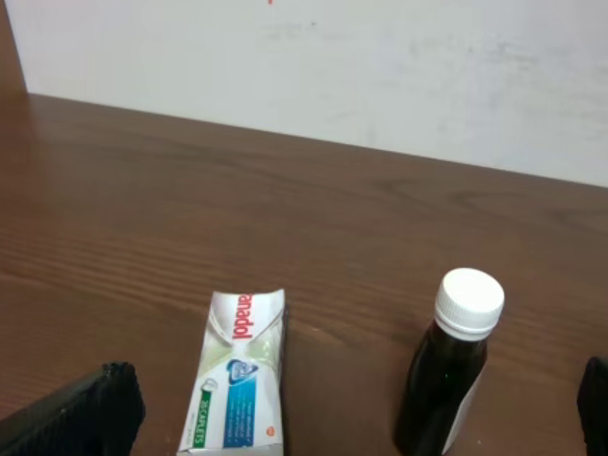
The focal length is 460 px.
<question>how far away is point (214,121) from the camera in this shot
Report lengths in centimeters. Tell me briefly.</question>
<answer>Point (214,121) sits 67.8 centimeters from the camera.</answer>
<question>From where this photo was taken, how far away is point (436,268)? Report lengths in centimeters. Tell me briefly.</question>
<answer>Measured from the camera, point (436,268) is 41.1 centimeters away.</answer>
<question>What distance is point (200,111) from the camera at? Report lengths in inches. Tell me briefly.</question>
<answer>From the viewpoint of this photo, point (200,111) is 26.6 inches away.</answer>
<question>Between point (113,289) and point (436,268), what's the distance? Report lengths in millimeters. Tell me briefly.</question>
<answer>From point (113,289) to point (436,268) it is 269 millimeters.</answer>
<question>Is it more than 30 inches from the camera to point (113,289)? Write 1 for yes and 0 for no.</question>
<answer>0</answer>
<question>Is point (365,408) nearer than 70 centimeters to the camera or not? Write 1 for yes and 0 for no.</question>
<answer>1</answer>
